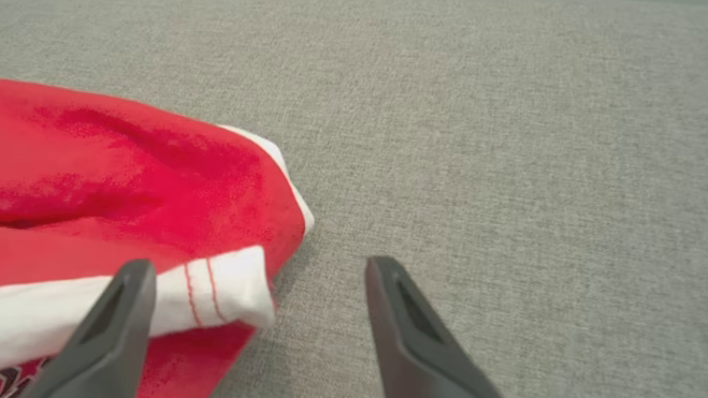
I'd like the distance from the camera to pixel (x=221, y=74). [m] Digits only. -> 0.270
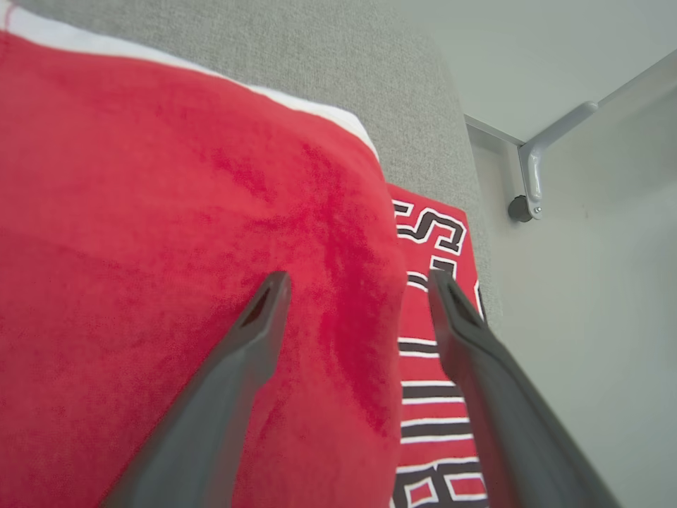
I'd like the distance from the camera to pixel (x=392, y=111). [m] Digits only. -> 0.241
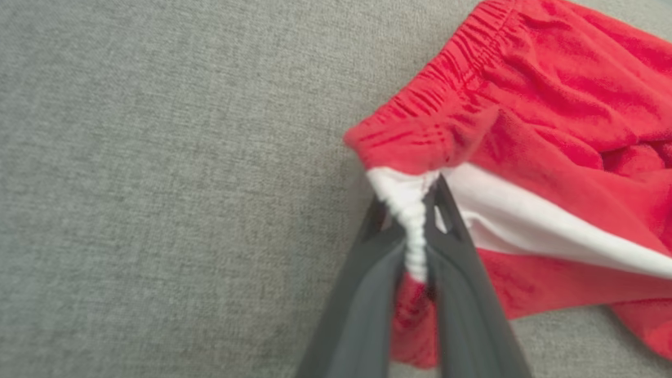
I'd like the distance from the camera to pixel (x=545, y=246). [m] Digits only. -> 0.110
